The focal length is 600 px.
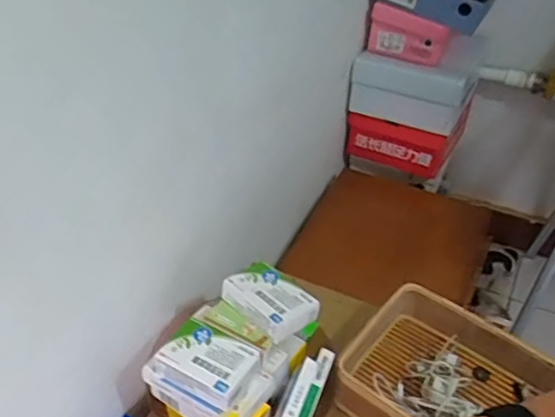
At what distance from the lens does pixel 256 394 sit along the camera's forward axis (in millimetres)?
707

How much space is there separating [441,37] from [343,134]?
29.0 centimetres

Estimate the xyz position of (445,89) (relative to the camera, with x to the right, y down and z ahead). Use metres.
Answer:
(0.345, -0.242, 1.246)

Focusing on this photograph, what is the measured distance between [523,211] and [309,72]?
87.1 centimetres

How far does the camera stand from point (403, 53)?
131.1 cm

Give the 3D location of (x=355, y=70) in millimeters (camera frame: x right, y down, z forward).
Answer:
(165, -290, 1288)

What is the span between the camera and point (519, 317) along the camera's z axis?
5.323 ft

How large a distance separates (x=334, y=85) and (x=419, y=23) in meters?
0.209

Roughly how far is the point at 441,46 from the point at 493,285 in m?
0.731

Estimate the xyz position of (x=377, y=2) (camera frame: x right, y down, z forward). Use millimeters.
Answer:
(205, -423, 1260)

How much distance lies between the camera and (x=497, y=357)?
854mm

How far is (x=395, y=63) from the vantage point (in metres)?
1.262

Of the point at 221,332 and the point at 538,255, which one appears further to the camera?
the point at 538,255

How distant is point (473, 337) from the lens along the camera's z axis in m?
0.859

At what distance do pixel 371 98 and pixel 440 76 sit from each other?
0.152 meters

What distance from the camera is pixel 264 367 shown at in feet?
2.430

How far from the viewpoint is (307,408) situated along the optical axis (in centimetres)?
75.1

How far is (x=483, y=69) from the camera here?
4.892 feet

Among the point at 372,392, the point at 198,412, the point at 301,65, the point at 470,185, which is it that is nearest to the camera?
the point at 198,412

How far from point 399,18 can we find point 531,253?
850 millimetres

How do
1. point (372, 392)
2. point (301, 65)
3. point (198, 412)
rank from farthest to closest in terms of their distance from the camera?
1. point (301, 65)
2. point (372, 392)
3. point (198, 412)

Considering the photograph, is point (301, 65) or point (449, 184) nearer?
point (301, 65)

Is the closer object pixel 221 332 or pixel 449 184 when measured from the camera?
pixel 221 332
